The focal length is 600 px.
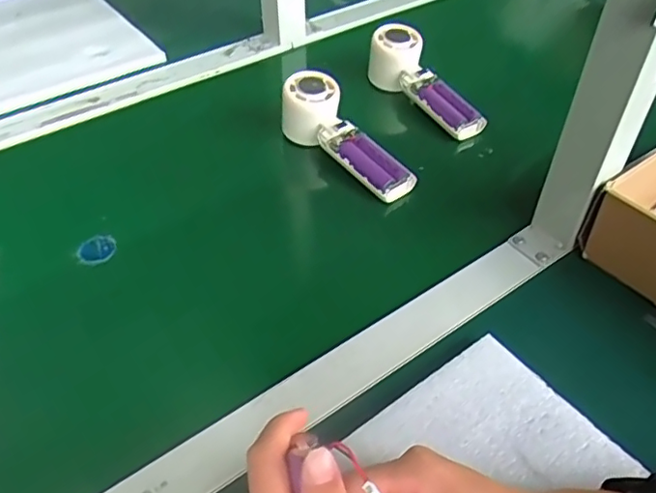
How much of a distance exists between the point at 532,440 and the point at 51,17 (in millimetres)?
764

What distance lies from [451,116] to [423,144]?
6.3cm

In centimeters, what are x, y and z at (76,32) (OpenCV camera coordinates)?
(-31.5, -26.8, 75.7)

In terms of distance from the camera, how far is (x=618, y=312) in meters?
0.472

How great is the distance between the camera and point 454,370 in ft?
1.363

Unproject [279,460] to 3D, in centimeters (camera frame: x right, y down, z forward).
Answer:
(-2.3, 10.2, 28.4)

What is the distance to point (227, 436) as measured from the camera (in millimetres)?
387

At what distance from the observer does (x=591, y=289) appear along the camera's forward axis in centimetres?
48.7

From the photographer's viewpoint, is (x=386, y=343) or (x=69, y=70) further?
(x=69, y=70)

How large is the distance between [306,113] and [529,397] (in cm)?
33.9

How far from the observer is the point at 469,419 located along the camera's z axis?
38.7cm

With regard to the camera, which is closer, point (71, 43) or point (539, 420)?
point (539, 420)

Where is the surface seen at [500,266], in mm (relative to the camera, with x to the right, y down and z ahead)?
(146, 17, 503)

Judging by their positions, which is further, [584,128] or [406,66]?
[406,66]

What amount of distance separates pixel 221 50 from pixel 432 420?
1.796 feet

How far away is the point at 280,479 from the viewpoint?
0.911ft

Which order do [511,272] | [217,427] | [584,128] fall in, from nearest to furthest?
[217,427], [584,128], [511,272]

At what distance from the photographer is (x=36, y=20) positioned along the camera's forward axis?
784 millimetres

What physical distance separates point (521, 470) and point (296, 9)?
23.05 inches

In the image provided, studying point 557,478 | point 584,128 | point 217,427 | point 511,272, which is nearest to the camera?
point 557,478

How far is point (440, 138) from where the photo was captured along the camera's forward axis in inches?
25.64

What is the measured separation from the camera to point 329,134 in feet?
1.930

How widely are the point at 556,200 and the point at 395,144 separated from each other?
27.4 centimetres
